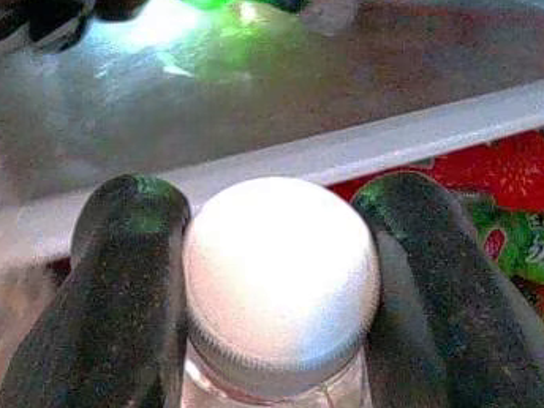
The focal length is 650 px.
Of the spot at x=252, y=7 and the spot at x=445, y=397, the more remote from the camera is the spot at x=252, y=7.
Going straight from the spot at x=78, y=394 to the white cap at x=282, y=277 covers 3 centimeters.
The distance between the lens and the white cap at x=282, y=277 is 8 centimeters.
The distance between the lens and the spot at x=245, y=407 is 10 centimeters.
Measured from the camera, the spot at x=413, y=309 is 7 centimeters away.
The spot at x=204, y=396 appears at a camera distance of 10 centimeters.
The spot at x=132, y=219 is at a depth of 8 centimeters.
